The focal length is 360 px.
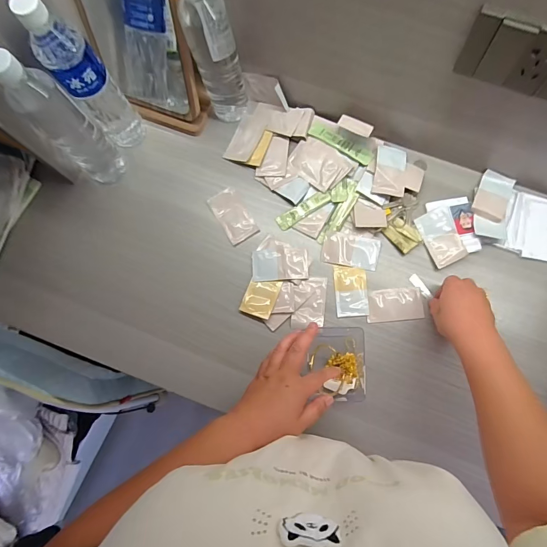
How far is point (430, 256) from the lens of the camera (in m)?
0.543

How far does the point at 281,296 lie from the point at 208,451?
0.252 meters

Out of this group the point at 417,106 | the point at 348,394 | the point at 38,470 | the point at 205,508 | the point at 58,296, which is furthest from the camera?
the point at 38,470

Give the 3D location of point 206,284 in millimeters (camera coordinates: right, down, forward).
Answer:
(-104, 20, 583)

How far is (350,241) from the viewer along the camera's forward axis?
565mm

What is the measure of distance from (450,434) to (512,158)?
0.434 m

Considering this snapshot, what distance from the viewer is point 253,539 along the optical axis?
21.5 cm

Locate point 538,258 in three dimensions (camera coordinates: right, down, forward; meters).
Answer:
(0.409, -0.023, 0.524)

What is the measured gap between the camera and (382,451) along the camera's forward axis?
1.594 feet

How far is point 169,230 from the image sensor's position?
24.18 inches

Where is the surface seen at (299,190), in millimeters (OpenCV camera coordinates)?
(44, -130, 594)

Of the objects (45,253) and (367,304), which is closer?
(367,304)

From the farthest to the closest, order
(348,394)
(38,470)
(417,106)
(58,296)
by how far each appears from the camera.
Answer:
(38,470) → (58,296) → (417,106) → (348,394)

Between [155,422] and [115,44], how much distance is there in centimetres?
116.5

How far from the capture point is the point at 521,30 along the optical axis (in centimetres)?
36.3

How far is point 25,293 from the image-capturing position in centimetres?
62.4

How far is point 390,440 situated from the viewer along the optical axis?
489 mm

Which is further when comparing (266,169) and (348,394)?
(266,169)

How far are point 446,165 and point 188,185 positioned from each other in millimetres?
423

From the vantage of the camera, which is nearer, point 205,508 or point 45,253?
point 205,508

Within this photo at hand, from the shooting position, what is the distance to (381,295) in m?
0.538

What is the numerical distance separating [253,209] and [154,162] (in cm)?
18.4

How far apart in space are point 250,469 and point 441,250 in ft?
1.406
